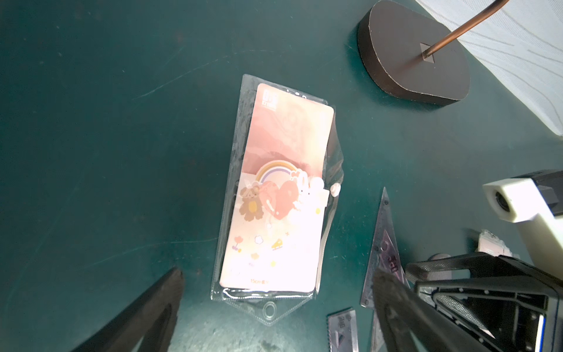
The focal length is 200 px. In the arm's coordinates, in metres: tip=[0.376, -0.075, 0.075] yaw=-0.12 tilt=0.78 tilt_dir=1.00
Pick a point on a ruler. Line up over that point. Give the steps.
Ruler: pixel (343, 328)
Where the gripper would land: (249, 260)
Error right in the image ≈ 0.089 m
Error up in the image ≈ -0.061 m
Image right, in the arm's axes = (cos(yaw), sin(yaw)) = (cos(-0.12), sin(-0.12)) = (0.993, -0.120)
Image up, in the arm's axes = (-sin(yaw), cos(yaw)) = (0.120, 0.993)
Move = error right × image right + error up × image up = 0.089 × (0.993, -0.120) + (-0.061) × (0.120, 0.993) = (0.081, -0.071) m
Goal = tip + move = (0.376, -0.075) + (0.081, -0.071) = (0.457, -0.146) m
Distance to move = √(0.081² + (-0.071)²) = 0.108 m
Lined up before moving (within 0.02 m)? 0.108 ≥ 0.02, so no
